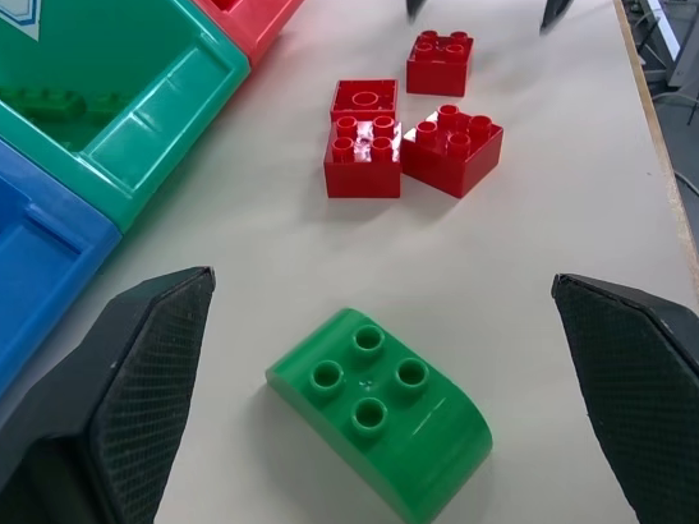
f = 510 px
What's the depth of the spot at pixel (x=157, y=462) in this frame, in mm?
72 millimetres
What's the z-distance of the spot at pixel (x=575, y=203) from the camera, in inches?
8 inches
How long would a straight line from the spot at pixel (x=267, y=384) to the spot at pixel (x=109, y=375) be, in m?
0.10 metres
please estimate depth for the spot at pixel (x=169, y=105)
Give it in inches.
8 inches
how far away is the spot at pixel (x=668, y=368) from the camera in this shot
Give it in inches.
3 inches
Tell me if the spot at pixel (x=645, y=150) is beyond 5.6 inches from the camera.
Yes
